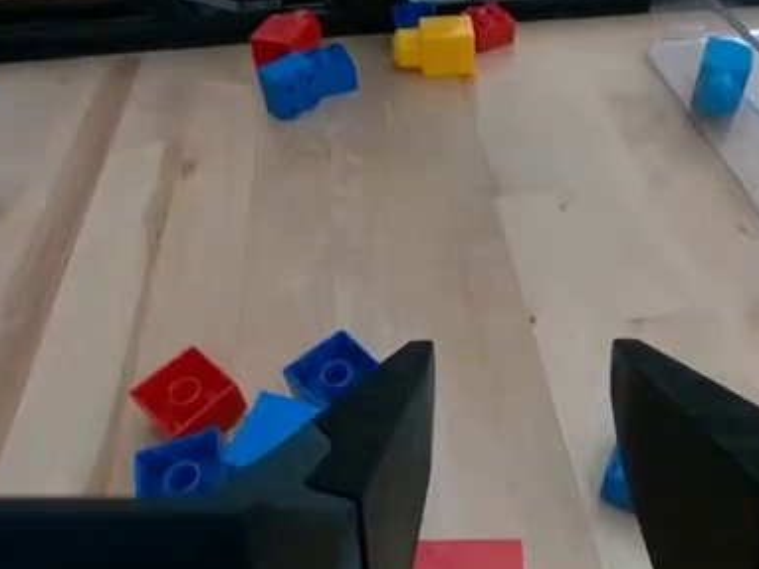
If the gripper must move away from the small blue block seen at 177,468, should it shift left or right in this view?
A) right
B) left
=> A
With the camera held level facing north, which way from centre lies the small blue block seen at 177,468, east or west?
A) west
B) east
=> A
